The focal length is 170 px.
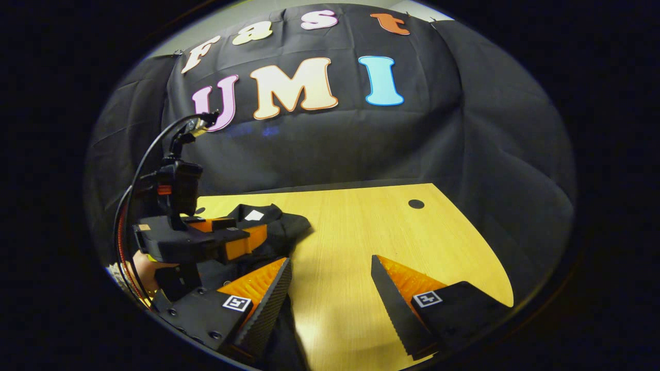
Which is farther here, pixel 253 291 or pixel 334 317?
pixel 334 317

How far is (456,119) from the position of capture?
54.9 cm

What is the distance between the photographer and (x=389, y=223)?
408 mm

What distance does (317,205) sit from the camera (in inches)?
21.07

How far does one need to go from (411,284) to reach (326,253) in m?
0.27

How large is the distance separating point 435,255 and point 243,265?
398 mm

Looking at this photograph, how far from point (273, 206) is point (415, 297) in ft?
1.64

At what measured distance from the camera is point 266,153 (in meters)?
0.68

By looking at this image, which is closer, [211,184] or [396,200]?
[396,200]

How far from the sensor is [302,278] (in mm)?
295

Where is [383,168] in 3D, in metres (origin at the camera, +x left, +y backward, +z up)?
(-0.260, -0.718, 0.168)

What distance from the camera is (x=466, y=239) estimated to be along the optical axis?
293mm

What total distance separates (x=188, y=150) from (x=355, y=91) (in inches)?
35.28

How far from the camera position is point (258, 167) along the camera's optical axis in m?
0.72

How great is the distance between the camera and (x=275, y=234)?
38.2 centimetres

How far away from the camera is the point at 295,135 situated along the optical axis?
63.9 centimetres

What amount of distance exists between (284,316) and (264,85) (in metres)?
0.84

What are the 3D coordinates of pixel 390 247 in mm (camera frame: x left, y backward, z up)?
(-139, -336, -112)

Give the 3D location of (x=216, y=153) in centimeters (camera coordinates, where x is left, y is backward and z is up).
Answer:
(53.5, -68.1, 26.7)

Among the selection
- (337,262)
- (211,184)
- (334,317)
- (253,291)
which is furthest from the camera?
(211,184)

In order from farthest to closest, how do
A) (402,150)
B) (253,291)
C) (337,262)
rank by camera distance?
(402,150) > (337,262) > (253,291)

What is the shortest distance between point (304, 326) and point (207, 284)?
0.759ft
